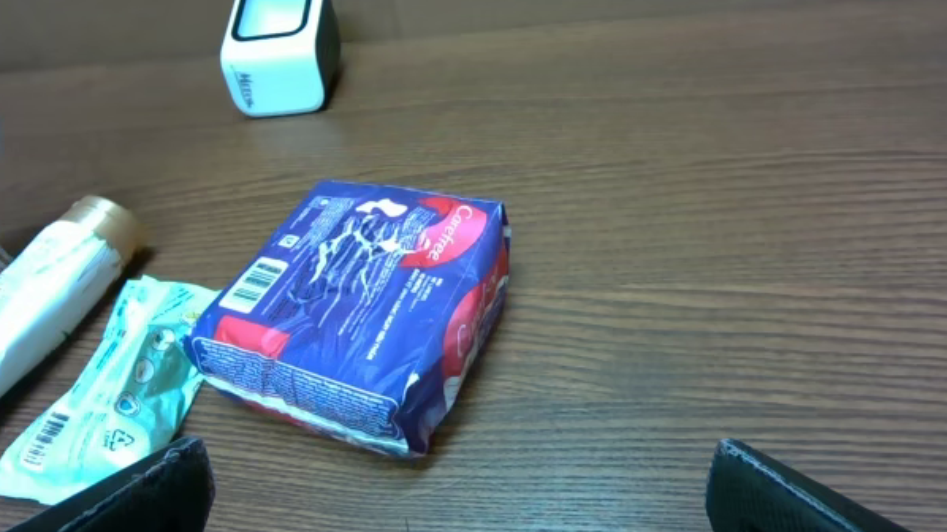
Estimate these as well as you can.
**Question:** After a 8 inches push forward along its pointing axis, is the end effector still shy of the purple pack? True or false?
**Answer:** false

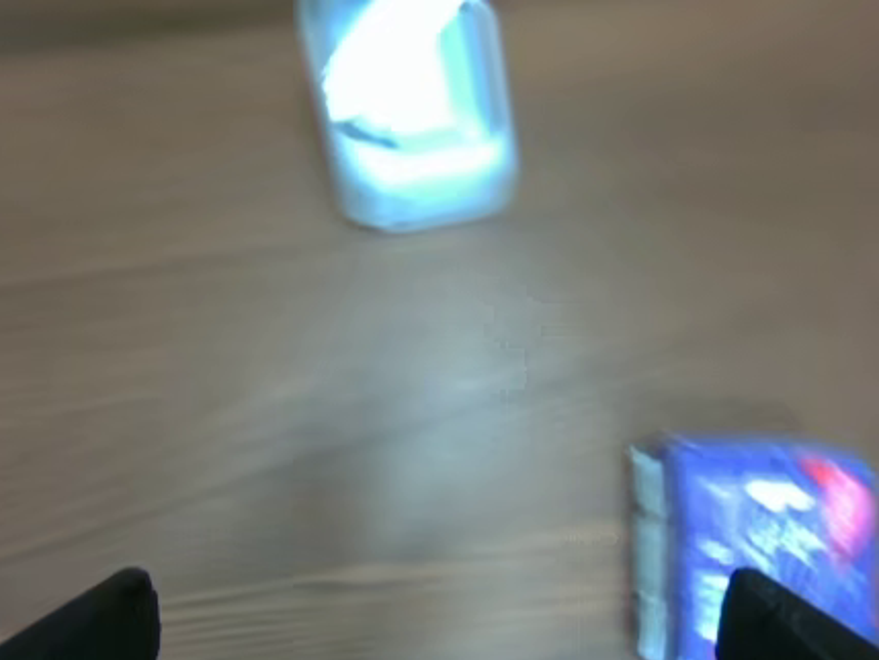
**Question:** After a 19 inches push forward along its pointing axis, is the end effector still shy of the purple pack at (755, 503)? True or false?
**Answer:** false

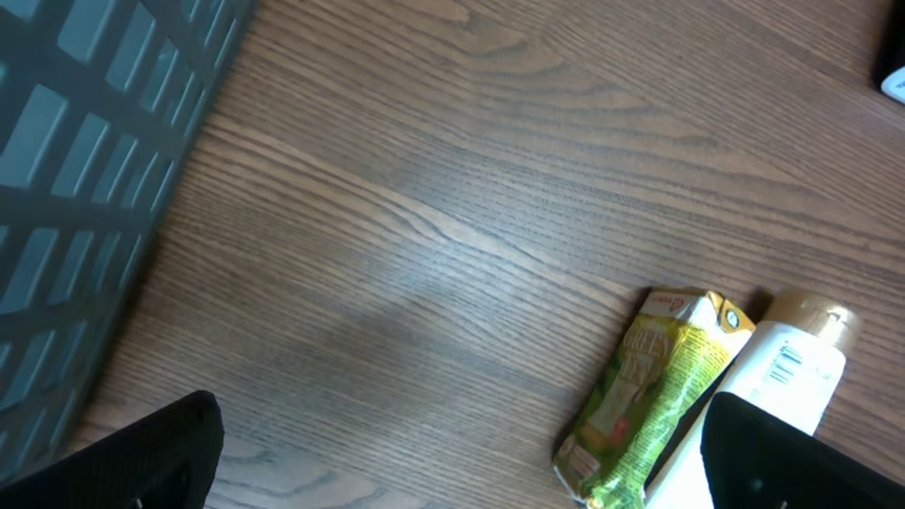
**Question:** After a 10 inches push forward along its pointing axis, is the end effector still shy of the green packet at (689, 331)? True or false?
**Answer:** false

